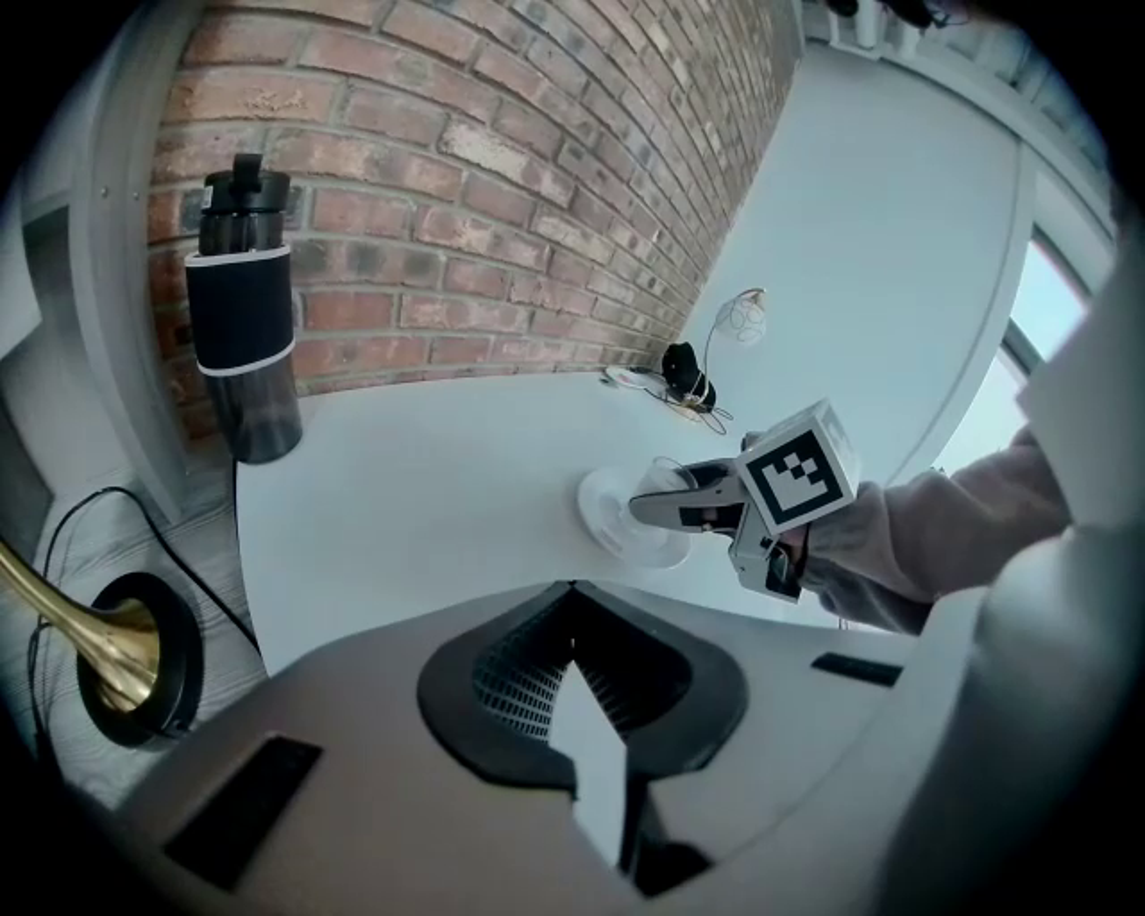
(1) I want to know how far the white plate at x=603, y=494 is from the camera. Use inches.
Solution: The depth is 12.8 inches.
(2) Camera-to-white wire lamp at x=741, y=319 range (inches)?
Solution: 22.3 inches or so.
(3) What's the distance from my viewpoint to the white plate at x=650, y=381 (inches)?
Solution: Maybe 35.2 inches.
